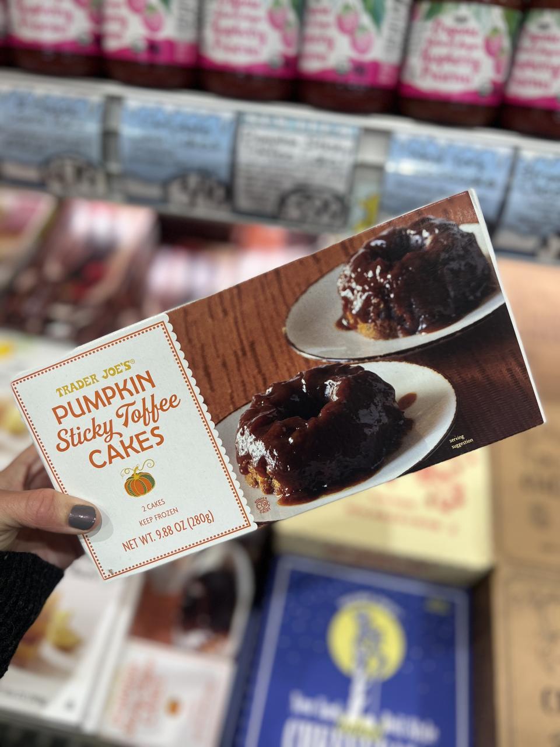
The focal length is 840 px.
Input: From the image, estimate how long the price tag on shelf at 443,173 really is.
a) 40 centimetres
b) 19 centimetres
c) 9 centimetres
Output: c
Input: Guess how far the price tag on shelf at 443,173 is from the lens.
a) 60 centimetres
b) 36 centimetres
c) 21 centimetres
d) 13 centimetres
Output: a
